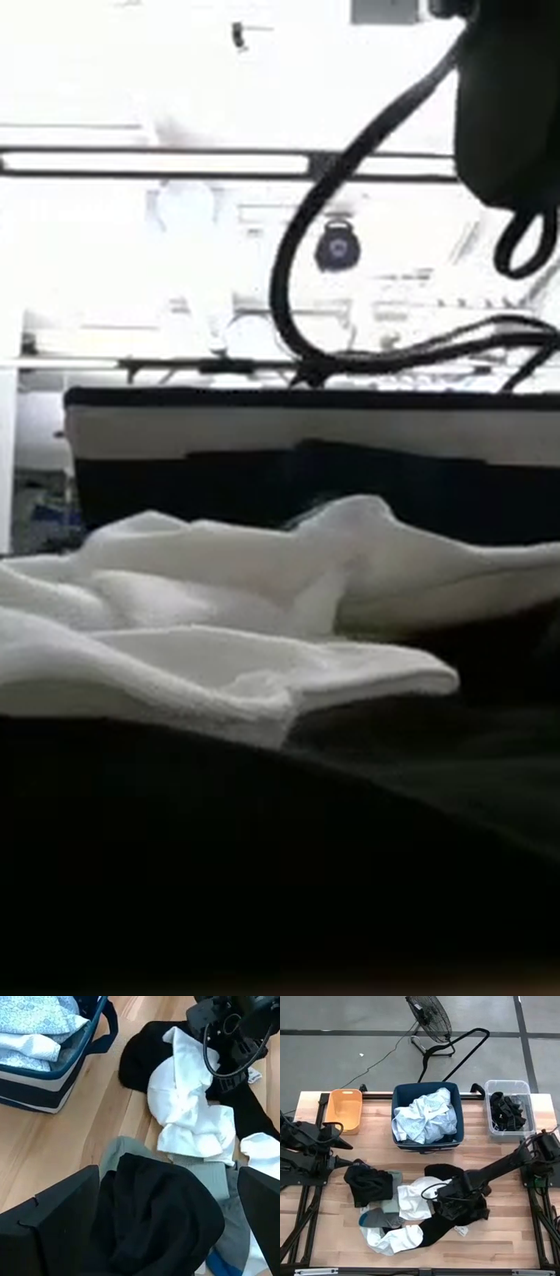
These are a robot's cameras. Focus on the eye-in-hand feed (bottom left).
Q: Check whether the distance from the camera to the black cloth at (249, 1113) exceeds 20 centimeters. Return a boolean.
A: True
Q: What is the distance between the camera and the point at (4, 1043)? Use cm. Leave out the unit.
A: 26.1
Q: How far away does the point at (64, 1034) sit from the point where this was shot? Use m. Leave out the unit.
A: 0.307
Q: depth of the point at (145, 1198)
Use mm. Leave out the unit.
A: 297
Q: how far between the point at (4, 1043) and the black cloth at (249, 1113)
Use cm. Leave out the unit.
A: 41.9
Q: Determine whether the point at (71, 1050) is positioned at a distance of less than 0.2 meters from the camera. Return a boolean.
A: False
